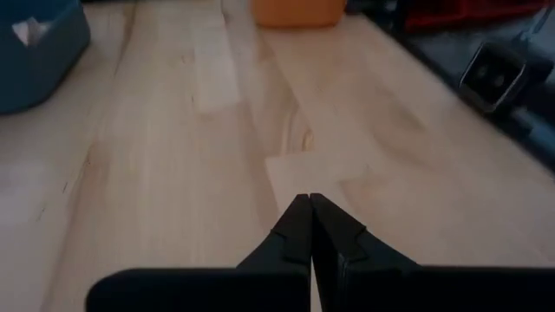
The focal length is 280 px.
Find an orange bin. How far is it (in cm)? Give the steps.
Position in the image: (278, 13)
Edges: (253, 13), (342, 13)
Size in pixels = 342 - 253 = 89 px
Actual size ≈ 11.7 cm
Distance from the camera = focal length · actual size / size in pixels = 280 · 11.7 / 89 = 36.8 cm
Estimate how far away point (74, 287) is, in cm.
15.7
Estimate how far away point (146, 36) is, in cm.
37.9
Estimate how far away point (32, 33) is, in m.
0.32
